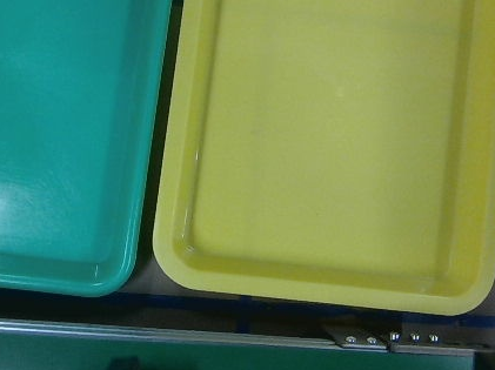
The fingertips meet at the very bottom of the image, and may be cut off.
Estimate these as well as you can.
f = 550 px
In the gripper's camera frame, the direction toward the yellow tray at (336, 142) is up.
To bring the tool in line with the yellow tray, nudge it right.
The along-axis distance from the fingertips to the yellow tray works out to 29 cm.
